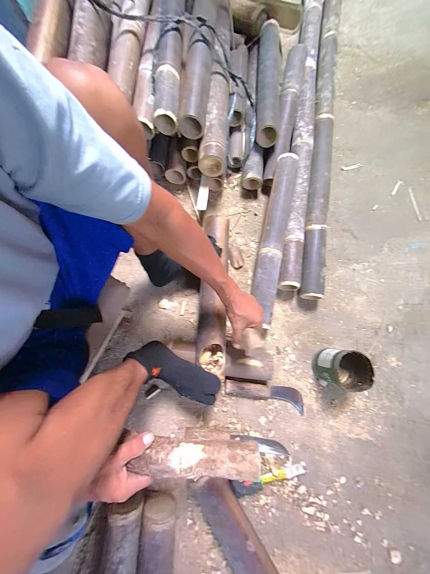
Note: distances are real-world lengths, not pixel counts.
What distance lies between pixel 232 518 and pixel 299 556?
236 millimetres

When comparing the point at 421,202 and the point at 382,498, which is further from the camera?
the point at 421,202

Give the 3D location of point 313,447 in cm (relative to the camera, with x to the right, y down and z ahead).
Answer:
(27.9, 45.6, 57.4)

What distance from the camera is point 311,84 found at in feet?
2.453

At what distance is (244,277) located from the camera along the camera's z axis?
0.675 m

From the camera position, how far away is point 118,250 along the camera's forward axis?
445 mm

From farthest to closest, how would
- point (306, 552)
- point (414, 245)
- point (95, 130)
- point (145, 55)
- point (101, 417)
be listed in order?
point (414, 245) > point (145, 55) > point (306, 552) > point (101, 417) > point (95, 130)

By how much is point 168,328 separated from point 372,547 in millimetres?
789

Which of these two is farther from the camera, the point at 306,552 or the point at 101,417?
the point at 306,552

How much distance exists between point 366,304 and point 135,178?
0.741 metres

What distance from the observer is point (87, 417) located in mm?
248

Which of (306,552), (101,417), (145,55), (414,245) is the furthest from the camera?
(414,245)

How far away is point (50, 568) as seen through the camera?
0.490 m

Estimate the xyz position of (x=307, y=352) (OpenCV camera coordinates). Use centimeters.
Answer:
(28.7, 20.2, 62.5)

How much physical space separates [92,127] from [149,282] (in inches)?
19.52

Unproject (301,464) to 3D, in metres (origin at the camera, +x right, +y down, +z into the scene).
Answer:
(0.241, 0.491, 0.560)

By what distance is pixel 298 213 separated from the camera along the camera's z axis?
0.647 metres

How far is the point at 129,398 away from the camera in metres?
0.347

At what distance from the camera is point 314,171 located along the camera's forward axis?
0.692 meters

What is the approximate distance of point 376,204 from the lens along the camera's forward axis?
725mm

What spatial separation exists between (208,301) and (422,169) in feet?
3.135

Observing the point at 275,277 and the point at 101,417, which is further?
the point at 275,277

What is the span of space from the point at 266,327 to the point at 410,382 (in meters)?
0.470
